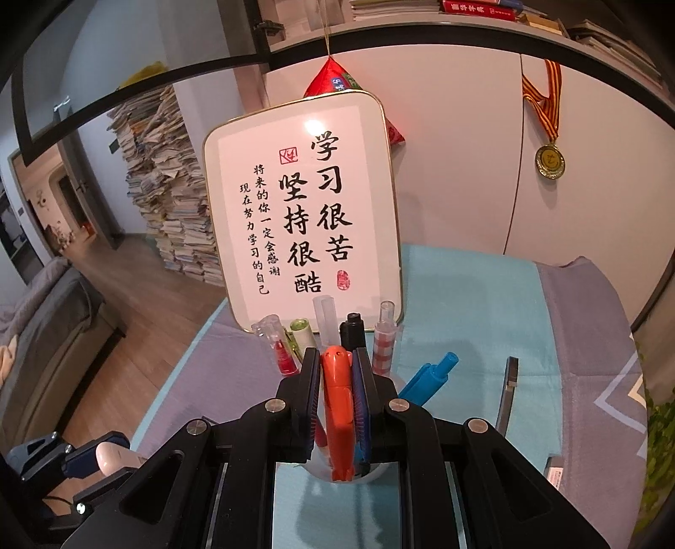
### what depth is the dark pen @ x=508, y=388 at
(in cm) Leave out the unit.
18.9

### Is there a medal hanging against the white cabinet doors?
Yes, there is.

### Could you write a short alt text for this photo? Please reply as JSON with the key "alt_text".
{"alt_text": "A black gripper reaches into a cup of pens on a cloth-covered table, in front of a white sign with Chinese calligraphy."}

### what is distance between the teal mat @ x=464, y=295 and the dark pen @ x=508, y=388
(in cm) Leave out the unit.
12.5

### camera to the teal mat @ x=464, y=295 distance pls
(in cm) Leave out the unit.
28.1

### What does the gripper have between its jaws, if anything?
The gripper has an orange pen-like object between its jaws.

